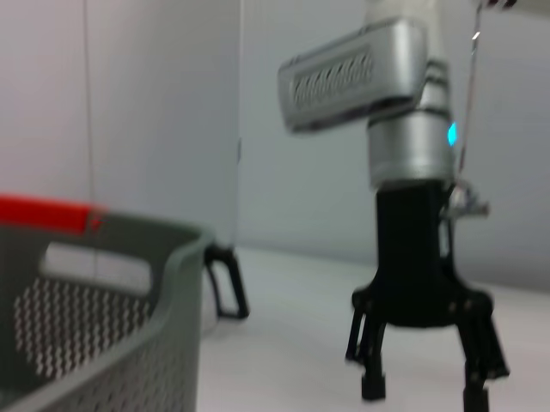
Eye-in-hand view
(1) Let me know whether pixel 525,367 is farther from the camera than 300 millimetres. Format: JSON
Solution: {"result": true}
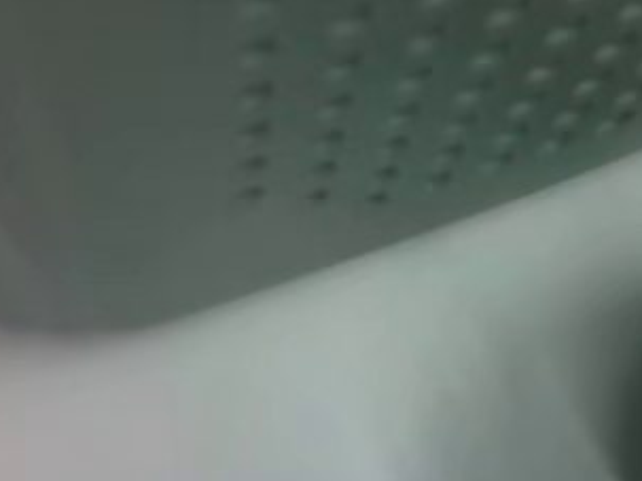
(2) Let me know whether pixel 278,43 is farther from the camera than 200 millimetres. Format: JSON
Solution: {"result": false}
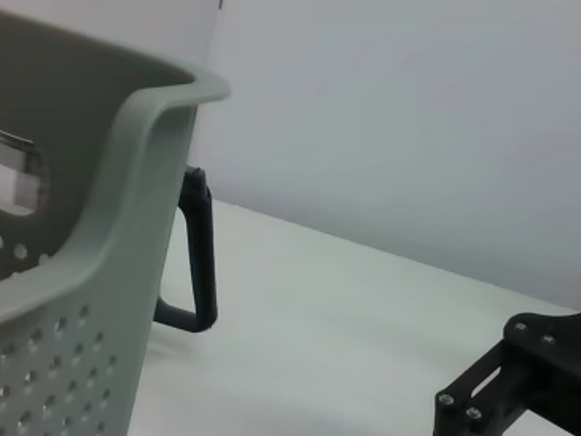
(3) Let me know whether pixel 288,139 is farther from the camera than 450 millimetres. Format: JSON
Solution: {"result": true}
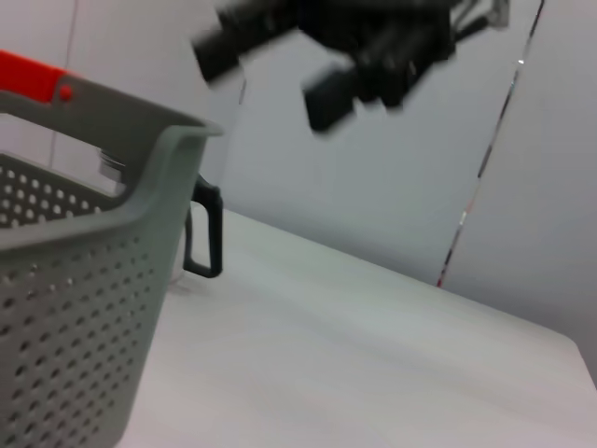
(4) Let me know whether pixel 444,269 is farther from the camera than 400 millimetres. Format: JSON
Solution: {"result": true}
